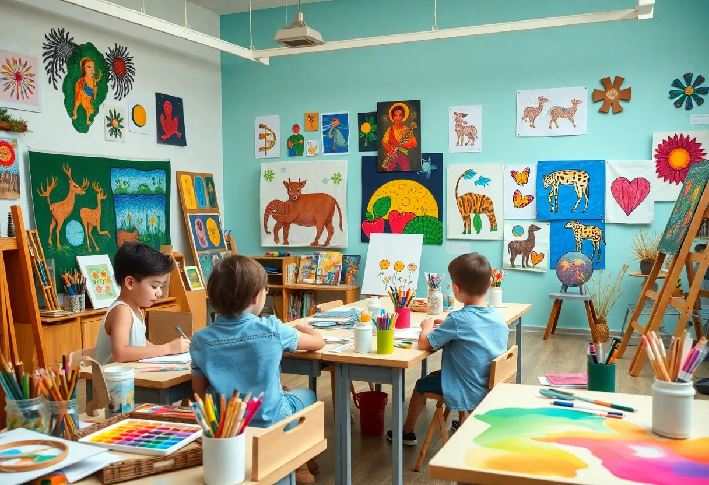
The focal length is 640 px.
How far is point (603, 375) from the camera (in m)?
1.965
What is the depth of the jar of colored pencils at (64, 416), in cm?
151.2
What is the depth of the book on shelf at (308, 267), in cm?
712.9
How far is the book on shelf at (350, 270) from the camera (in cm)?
707.4
